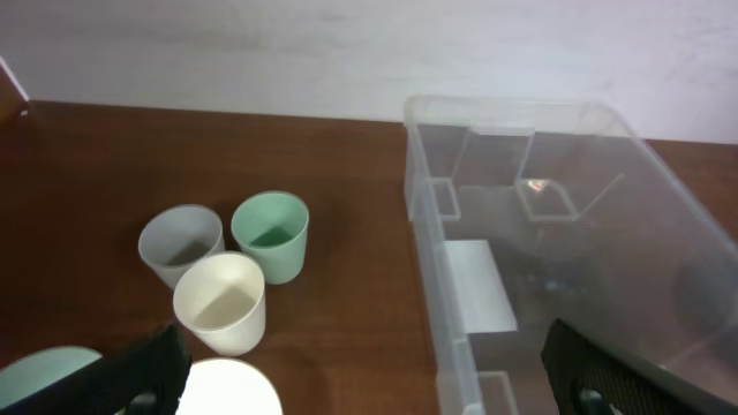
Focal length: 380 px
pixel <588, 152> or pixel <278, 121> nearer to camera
pixel <588, 152>
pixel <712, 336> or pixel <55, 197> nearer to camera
pixel <712, 336>
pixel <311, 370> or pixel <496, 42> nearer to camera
pixel <311, 370>
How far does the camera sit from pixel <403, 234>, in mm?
488 mm
